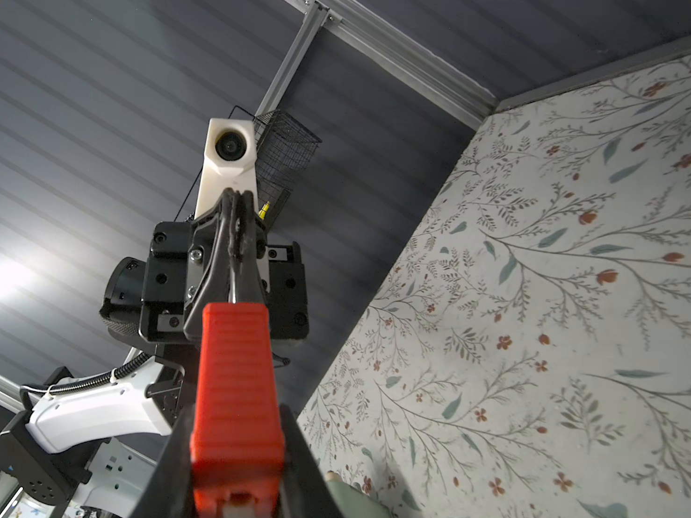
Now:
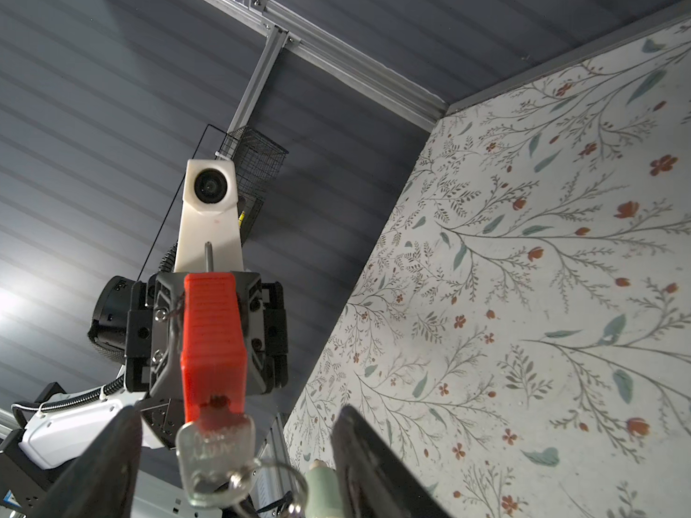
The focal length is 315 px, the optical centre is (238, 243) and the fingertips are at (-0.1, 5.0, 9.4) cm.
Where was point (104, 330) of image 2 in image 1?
[115, 310]
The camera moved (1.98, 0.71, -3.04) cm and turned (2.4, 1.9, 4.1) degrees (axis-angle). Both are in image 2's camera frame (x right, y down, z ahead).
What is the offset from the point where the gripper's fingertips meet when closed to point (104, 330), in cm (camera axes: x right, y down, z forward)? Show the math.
Match in image 1: (115, 310)
Lens distortion: small
Without the rotation = (115, 310) rotated by (-2.4, -1.9, -4.1) degrees = (107, 334)
Shift in y = 334 - 330 = 4 px, too small to triangulate
Depth ≈ 26.3 cm
Right of the camera ≈ -11.2 cm
Down from the camera ≈ 6.8 cm
Offset = (right, down, depth) - fingertips = (-11.2, 6.8, 26.3) - (-0.1, 5.0, 9.4) = (-11.1, 1.8, 16.9) cm
Is that point where the fingertips would close? no
